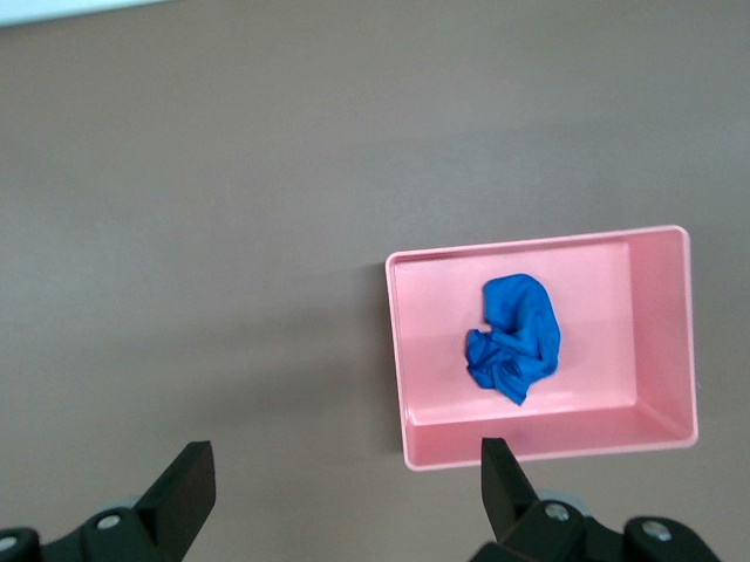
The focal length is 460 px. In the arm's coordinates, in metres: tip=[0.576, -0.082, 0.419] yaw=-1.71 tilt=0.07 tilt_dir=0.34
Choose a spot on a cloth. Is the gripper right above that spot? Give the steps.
Cloth: at (511, 356)
Spot straight below the gripper: (377, 312)
Offset right in the picture ≈ 0.162 m
Offset up in the picture ≈ -0.052 m
Picture right, in the arm's axes = (cos(yaw), sin(yaw)) = (cos(-1.71), sin(-1.71)) = (-0.139, -0.990)
Picture up, in the arm's axes = (-sin(yaw), cos(yaw)) = (0.990, -0.139)
Move = offset right * picture right + offset up * picture up = 0.162 * (-0.139, -0.990) + (-0.052) * (0.990, -0.139) = (-0.074, -0.153) m
New position = tip + move = (0.576, -0.082) + (-0.074, -0.153) = (0.502, -0.235) m
Length of the move = sqrt((-0.074)^2 + (-0.153)^2) = 0.170 m
Lined up (within 0.02 m)? 0.170 >= 0.02, so no
